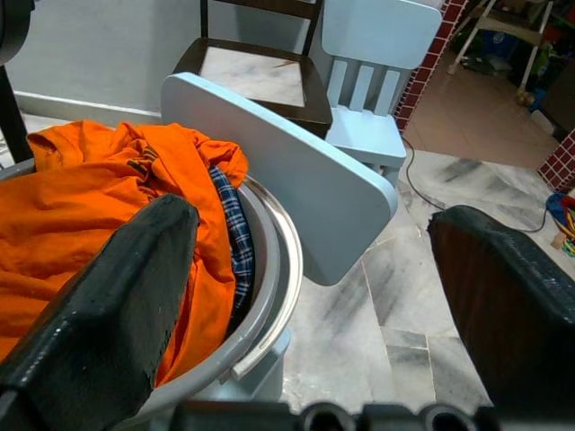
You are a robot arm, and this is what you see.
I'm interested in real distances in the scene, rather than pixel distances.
straight-line distance point column 476, row 234 to point column 20, row 215: 377 millimetres
sensor-to-point column 476, row 234 distance: 80 millimetres
point column 190, row 171 camera depth: 430 millimetres
distance from point column 534, row 257 to point column 334, row 44: 1231 millimetres
depth excess of point column 20, row 215 over point column 534, row 257: 260 millimetres
point column 173, row 343 depth: 353 millimetres
distance from point column 210, row 73 to point column 190, row 171: 626 millimetres
camera distance point column 334, row 44 minus point column 210, row 73: 205 millimetres
